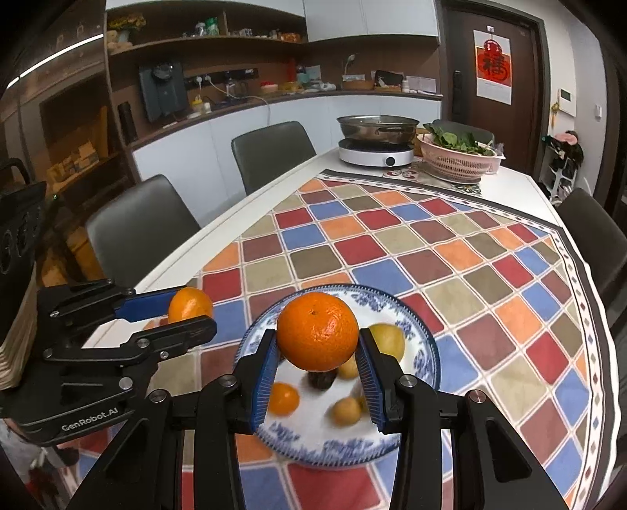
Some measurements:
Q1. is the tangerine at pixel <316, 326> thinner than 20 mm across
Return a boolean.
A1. false

